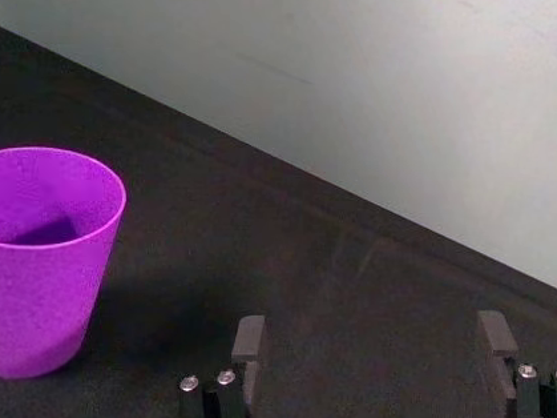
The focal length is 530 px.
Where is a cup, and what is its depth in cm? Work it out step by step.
Position in the image: (31, 216)
Edge pixels: (19, 148), (67, 359)
Size in pixels = sqrt((67 - 19)^2 + (359 - 148)^2) = 216 px
True size ≈ 9.5 cm
Depth = focal length * true size / size in pixels = 530 * 9.5 / 216 = 23.3 cm
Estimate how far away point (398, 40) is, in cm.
67.6
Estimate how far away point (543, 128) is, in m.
0.657
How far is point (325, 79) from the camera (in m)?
0.726
